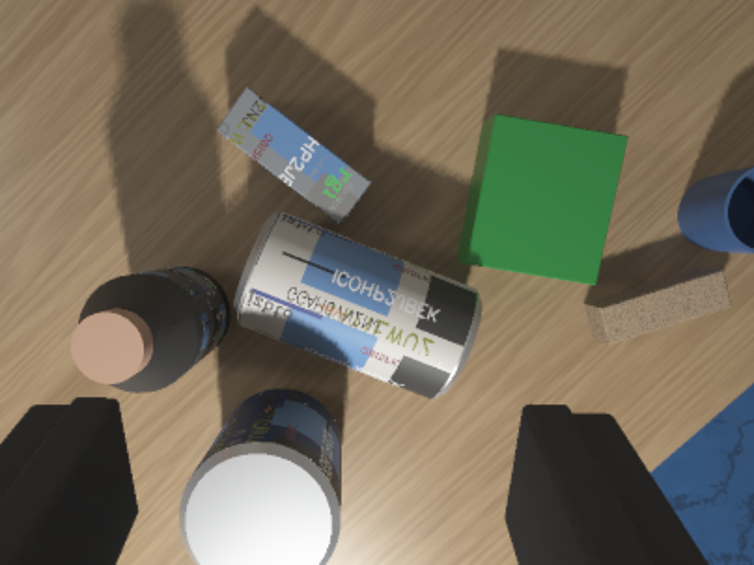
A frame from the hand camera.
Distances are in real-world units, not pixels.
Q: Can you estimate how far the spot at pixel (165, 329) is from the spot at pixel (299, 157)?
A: approximately 11.7 centimeters
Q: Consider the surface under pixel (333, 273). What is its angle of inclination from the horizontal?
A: approximately 25 degrees
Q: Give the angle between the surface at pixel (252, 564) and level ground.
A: approximately 0 degrees
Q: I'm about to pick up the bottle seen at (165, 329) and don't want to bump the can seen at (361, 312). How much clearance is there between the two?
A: approximately 0.8 centimeters
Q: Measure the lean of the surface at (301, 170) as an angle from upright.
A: approximately 90 degrees
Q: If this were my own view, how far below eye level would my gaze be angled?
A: approximately 85 degrees
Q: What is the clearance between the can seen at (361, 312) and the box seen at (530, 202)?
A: approximately 1.1 centimeters
